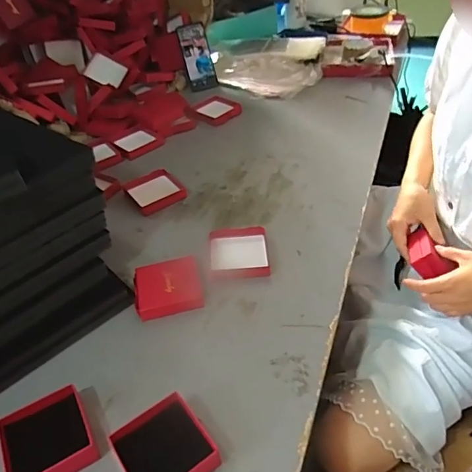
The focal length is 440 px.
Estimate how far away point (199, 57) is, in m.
1.21
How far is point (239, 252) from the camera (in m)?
0.69
